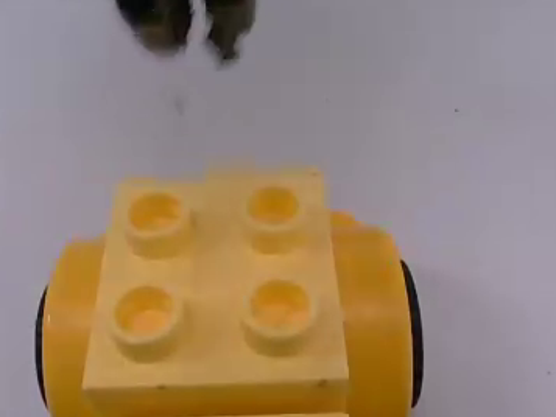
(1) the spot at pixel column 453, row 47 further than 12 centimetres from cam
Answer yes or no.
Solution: Yes
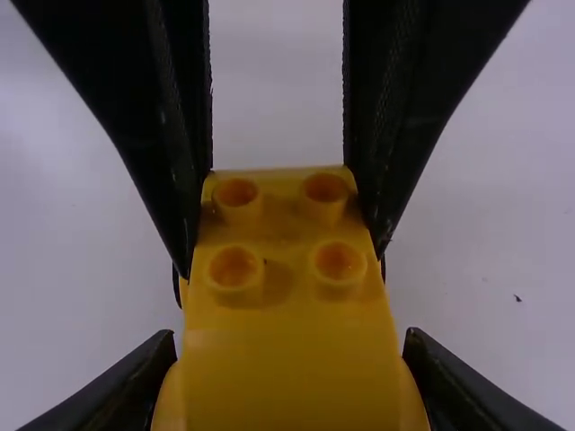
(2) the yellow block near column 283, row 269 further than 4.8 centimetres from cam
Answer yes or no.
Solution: Yes
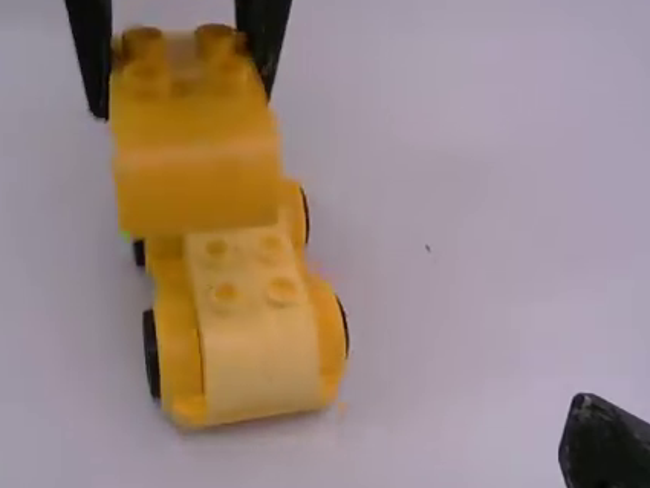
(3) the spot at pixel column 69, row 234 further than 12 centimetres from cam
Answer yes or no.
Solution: Yes
